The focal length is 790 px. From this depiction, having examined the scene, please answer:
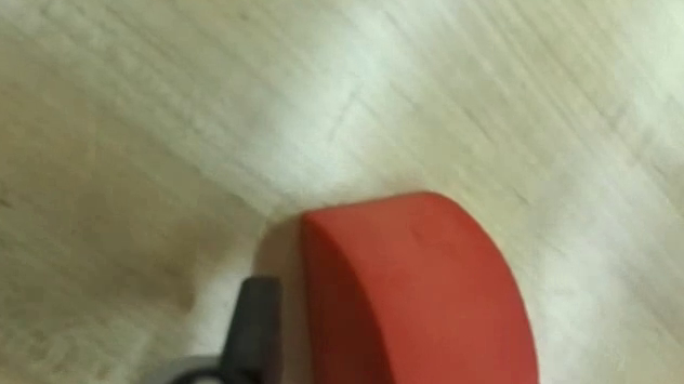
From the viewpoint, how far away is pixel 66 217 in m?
0.165

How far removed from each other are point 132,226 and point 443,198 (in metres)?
0.074

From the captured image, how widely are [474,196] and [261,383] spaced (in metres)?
0.107

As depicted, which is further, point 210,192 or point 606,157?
point 606,157

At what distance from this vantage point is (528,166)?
0.220 m

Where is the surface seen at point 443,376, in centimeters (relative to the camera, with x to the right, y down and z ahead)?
(2.1, 3.9, 16.3)

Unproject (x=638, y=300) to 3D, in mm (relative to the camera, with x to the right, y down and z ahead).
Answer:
(94, 34, 248)

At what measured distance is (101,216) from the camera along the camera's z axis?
16.8 cm

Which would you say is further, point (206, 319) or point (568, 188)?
point (568, 188)

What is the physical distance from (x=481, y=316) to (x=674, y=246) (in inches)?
4.47

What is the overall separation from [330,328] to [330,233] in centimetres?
2.3

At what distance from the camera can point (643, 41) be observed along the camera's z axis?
0.233 metres

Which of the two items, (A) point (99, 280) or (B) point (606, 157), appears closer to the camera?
(A) point (99, 280)

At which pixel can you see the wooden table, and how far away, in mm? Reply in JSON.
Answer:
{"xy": [41, 106], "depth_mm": 160}

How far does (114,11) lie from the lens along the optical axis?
164mm

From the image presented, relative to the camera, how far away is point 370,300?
0.164 metres

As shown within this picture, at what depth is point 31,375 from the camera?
6.52 inches

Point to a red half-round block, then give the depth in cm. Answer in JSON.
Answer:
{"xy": [458, 333], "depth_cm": 16.6}

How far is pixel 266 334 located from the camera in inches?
5.13
